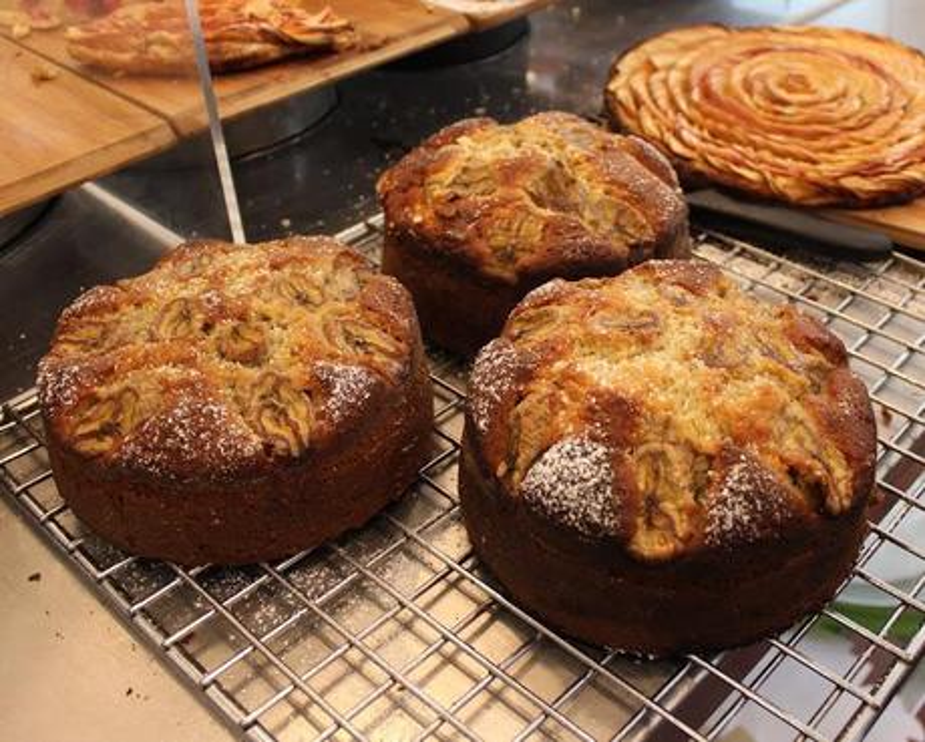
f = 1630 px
will need to grip the round banana cake at (664, 459), how wide is it
A. 0.245m
B. 0.175m
C. 0.125m
D. 0.344m
Answer:
B
